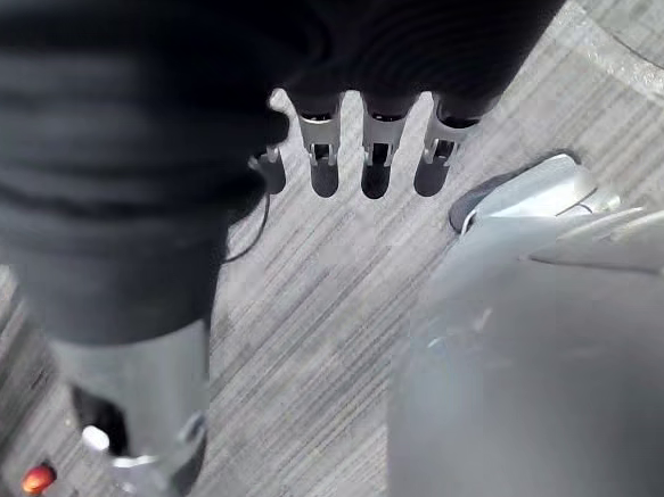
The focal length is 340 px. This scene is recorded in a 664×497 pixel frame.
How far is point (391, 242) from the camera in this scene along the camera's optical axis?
57.1cm

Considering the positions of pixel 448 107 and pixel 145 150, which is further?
pixel 448 107

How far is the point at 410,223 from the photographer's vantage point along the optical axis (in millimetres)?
561

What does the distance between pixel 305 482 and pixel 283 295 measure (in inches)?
13.71

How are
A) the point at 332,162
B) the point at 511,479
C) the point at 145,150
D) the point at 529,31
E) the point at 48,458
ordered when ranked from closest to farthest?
the point at 145,150
the point at 529,31
the point at 511,479
the point at 332,162
the point at 48,458

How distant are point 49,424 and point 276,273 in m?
0.732

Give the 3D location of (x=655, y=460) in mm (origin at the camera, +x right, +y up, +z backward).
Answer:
(73, -48, -76)

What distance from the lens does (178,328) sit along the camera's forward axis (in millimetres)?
66

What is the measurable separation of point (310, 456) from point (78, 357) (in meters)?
0.668

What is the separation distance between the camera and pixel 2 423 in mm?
872

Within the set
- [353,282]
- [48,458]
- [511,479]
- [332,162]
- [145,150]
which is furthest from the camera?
[48,458]

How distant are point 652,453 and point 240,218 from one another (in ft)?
0.344

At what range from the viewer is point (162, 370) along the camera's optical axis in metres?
0.065

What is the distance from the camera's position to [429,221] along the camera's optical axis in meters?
0.551

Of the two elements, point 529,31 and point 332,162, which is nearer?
point 529,31

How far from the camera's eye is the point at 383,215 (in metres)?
0.575

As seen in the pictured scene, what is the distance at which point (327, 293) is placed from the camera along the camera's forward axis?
0.608 metres

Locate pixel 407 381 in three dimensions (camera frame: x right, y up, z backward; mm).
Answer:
(38, -67, -172)

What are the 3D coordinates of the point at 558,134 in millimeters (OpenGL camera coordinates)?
(323, 162, -502)

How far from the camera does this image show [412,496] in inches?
4.77

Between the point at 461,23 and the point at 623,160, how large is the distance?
56.3cm
